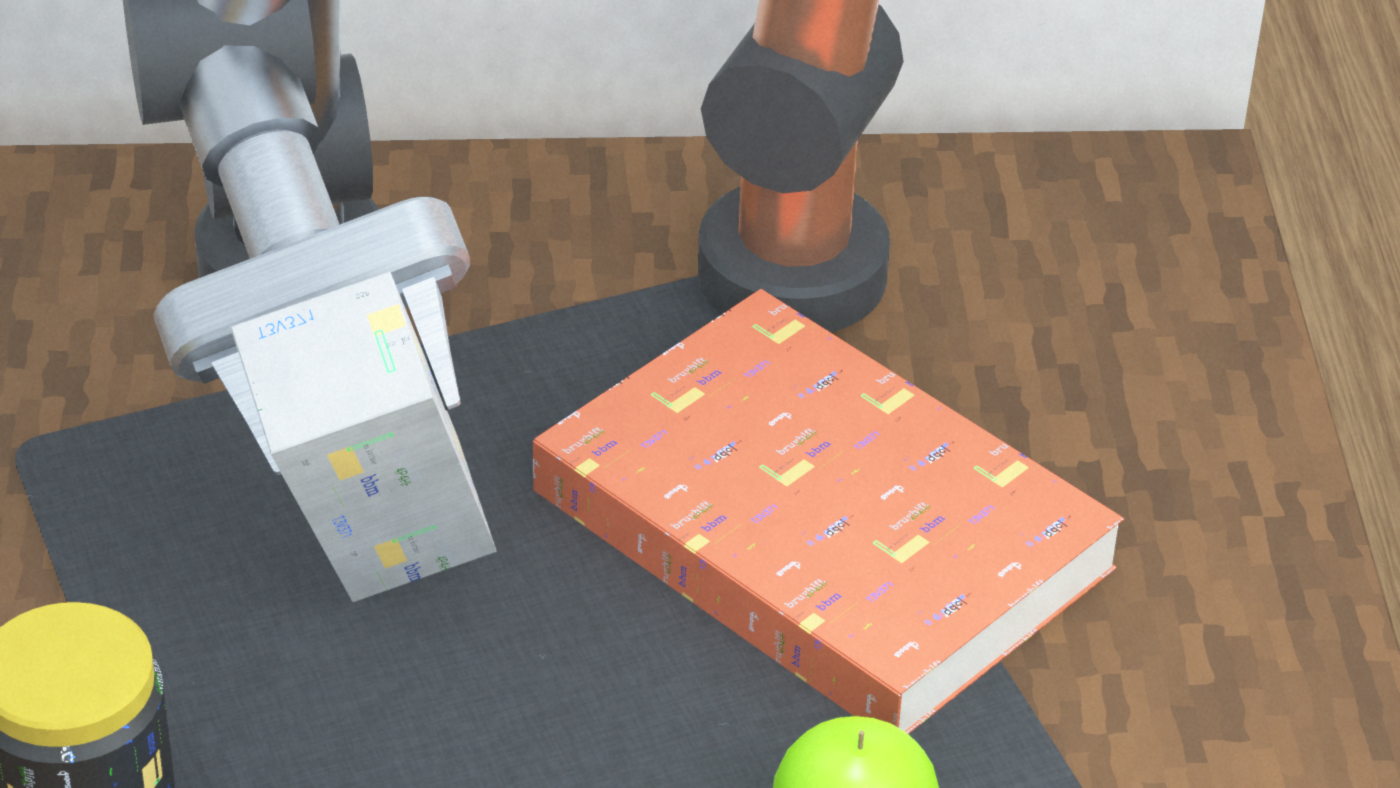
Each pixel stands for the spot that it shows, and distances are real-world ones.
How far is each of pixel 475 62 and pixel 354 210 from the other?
0.175 meters

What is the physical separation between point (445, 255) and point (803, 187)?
0.830ft

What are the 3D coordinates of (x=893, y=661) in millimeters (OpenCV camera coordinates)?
(92, 127, 1606)

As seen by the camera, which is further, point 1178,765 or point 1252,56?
point 1252,56

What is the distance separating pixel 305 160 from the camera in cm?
161.3

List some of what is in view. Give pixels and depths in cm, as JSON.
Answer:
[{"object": "book", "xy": [827, 510], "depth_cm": 168.1}]

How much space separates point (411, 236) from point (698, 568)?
22.3 centimetres

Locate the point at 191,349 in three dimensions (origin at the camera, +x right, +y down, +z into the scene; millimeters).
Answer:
(-236, -21, 1574)

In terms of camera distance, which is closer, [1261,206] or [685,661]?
[685,661]

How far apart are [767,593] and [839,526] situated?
60mm

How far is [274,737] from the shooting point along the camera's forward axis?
1.607m

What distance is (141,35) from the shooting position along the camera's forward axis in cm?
161.3

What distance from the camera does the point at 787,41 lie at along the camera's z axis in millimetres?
1725

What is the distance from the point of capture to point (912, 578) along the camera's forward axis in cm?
164.8

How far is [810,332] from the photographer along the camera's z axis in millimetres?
1782

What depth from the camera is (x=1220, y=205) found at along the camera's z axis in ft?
6.333

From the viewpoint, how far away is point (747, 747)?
1610mm

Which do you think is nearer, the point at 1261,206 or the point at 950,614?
the point at 950,614
